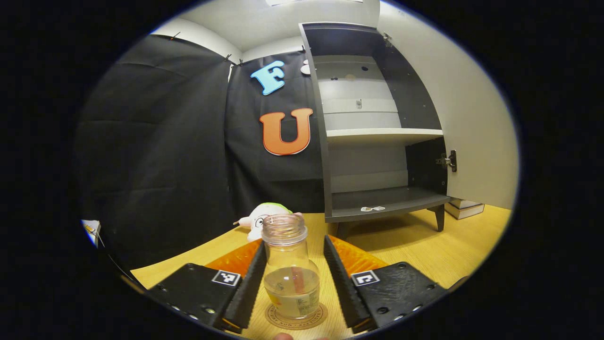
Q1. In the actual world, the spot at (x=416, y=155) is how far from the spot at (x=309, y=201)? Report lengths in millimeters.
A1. Roughly 540 mm.

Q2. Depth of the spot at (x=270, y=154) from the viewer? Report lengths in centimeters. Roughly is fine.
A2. About 77 cm from the camera.

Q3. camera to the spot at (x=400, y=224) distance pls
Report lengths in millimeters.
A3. Its depth is about 384 mm.

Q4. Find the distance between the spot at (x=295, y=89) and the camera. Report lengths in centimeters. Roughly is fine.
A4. I'd estimate 77 cm.

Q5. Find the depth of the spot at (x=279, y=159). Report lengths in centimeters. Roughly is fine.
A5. Approximately 76 cm.

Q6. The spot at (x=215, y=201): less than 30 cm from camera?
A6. No.

